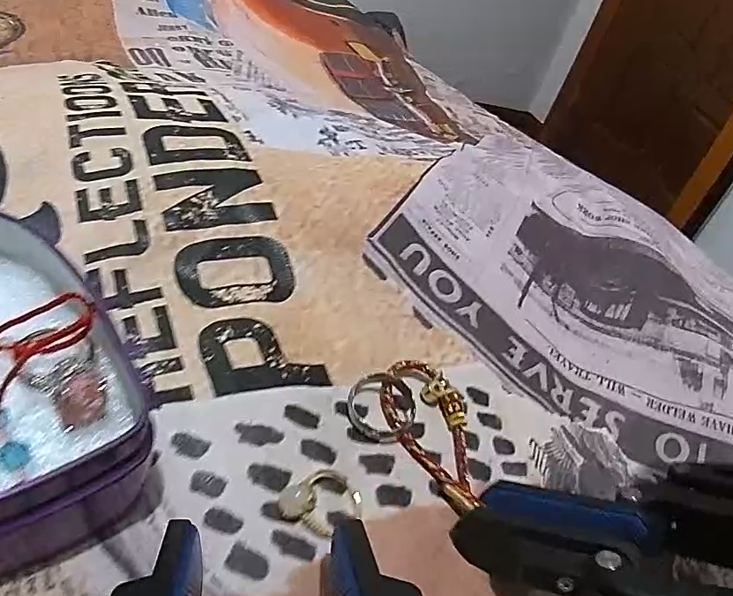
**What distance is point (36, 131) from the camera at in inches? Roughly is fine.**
7 inches.

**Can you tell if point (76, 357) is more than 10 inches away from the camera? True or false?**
False.

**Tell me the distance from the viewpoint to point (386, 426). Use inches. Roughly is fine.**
7 inches.

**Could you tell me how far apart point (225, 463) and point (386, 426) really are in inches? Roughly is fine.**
2 inches.

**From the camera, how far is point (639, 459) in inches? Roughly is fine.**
8 inches.

